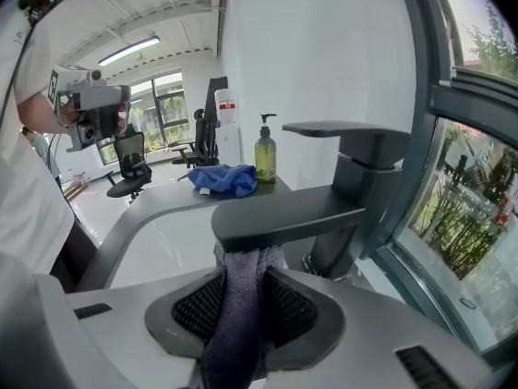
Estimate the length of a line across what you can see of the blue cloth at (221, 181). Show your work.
Physical size ≈ 19.5 cm
Opposite edges: (191, 181), (257, 181)
Size in the image = 257 - 191 = 66 px
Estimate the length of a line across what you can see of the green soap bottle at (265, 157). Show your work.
Physical size ≈ 18.5 cm
Opposite edges: (265, 114), (265, 182)
Size in the image = 182 - 114 = 68 px
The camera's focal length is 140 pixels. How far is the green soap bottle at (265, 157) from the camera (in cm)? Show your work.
Distance = focal length · physical size / size in the image = 140 · 18.5 / 68 = 38.1 cm
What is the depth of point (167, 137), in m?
3.66
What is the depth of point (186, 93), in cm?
295.6
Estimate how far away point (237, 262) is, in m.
0.10
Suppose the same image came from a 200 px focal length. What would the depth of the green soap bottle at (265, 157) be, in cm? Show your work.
Distance = focal length · physical size / size in the image = 200 · 18.5 / 68 = 54.4 cm
